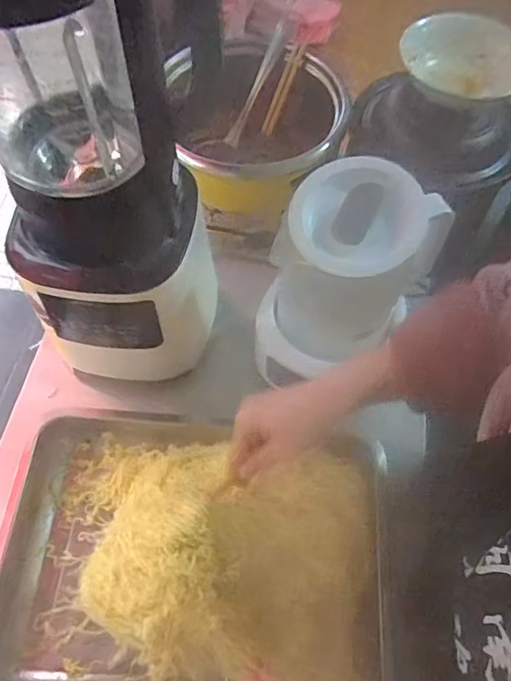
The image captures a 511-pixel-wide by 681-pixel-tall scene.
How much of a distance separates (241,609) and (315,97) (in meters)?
0.766

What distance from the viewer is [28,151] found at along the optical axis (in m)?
0.472

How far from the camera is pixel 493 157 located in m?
0.794

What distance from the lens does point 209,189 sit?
2.502 feet

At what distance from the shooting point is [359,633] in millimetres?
481

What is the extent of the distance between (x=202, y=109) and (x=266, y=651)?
2.906 feet

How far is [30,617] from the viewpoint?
1.692 feet

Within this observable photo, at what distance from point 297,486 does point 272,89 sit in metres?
0.639

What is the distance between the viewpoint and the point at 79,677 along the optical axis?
0.487 meters

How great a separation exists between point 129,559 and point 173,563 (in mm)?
35

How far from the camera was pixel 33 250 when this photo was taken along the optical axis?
0.502 m

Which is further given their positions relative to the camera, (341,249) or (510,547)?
(341,249)

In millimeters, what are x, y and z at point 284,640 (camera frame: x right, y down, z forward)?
(26, 276, 468)

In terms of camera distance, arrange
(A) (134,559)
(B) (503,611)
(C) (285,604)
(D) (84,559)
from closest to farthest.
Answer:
(B) (503,611), (A) (134,559), (C) (285,604), (D) (84,559)

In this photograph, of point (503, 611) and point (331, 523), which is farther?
point (331, 523)

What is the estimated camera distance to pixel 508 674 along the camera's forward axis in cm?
29.8

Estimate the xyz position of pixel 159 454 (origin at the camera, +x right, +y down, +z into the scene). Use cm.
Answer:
(-10.8, 12.9, 59.4)

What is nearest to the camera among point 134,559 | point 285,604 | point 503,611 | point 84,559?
point 503,611

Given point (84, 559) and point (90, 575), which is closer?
point (90, 575)

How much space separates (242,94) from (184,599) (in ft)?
2.726

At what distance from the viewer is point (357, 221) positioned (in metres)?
0.495

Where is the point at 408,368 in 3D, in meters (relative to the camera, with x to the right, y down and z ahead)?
(0.117, 0.021, 0.402)

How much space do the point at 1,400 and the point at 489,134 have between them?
1.596m
